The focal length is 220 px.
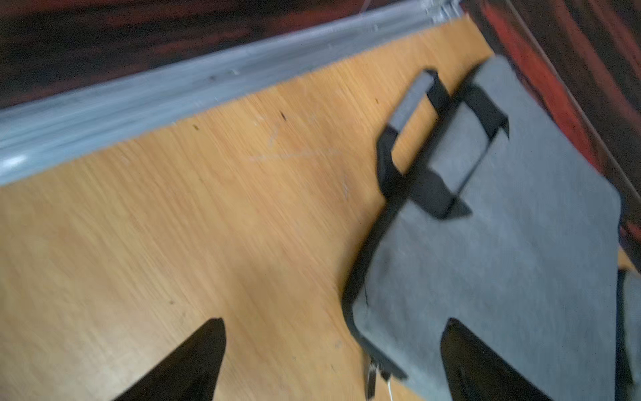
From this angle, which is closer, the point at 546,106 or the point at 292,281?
the point at 292,281

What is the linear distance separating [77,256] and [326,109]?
21.5 cm

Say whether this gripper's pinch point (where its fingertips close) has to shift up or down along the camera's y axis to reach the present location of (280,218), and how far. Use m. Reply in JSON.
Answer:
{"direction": "up", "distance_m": 0.036}

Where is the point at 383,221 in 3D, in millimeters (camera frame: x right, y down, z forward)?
(52, 17, 193)

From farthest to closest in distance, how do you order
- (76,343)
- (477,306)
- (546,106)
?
(546,106) → (477,306) → (76,343)

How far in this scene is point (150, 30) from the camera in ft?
0.632

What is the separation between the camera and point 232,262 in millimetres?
164

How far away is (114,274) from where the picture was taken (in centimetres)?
14.0

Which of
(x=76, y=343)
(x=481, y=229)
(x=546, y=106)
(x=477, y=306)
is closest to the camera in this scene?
(x=76, y=343)

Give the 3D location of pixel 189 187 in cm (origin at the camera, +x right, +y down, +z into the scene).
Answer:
(-10.0, -0.9, 16.7)

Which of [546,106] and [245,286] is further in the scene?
[546,106]

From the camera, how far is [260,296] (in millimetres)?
165

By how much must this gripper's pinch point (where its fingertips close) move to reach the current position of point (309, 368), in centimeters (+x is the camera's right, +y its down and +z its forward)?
(-1.0, 6.4, 6.8)

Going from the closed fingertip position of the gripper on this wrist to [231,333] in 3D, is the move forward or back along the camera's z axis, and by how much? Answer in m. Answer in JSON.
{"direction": "forward", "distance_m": 0.057}

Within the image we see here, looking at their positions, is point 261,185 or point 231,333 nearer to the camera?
point 231,333

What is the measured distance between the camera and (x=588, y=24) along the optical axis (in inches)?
12.30

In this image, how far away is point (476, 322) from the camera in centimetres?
17.7

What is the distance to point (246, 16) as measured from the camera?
9.21 inches

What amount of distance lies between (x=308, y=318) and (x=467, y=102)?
0.272 metres

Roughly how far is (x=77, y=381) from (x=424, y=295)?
0.220 meters

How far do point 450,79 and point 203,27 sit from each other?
1.026 feet

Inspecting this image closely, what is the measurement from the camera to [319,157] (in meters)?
0.210

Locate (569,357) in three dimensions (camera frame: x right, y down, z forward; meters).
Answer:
(0.224, 0.134, 0.204)

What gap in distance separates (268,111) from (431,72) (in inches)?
8.58

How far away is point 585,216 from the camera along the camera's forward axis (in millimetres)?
280

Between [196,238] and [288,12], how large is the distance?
25.5cm

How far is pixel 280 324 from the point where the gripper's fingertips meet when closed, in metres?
0.083
